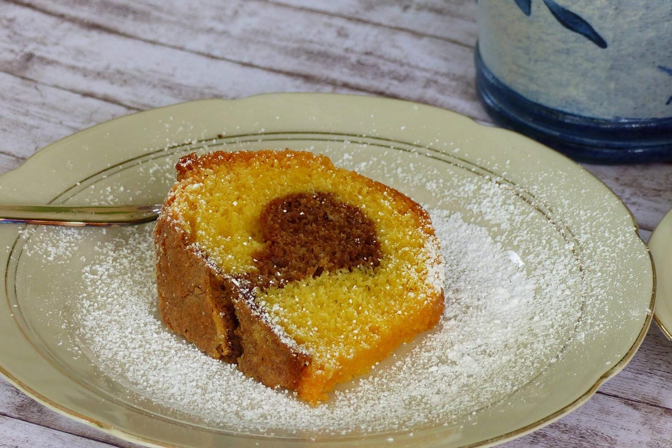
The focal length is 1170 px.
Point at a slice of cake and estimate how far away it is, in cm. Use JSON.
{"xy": [293, 266], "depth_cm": 32.4}
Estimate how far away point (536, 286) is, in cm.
33.6
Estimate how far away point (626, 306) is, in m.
0.315
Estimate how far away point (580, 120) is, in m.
0.391
